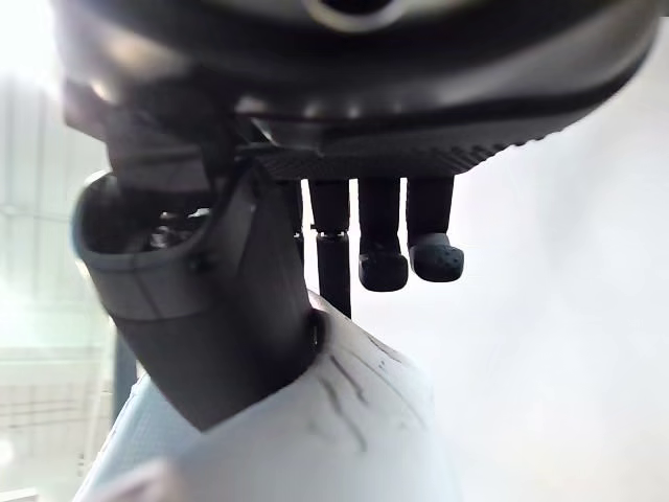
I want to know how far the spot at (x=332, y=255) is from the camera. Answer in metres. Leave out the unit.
0.144
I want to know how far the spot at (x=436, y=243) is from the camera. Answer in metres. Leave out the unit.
0.127
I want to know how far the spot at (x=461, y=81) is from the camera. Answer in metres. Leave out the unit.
0.048
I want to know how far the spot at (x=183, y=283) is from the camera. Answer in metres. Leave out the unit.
0.046
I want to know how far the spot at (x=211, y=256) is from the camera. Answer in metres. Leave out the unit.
0.047
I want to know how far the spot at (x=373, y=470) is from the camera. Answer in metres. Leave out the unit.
0.057
